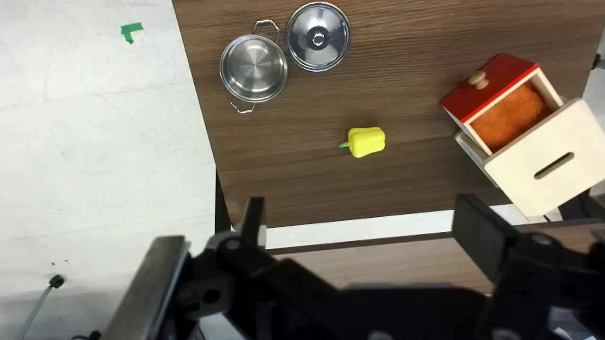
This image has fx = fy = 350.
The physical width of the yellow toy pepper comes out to 1.9 inches.
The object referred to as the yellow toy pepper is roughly 3.0 inches long.
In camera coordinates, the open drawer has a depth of 19.3 inches.
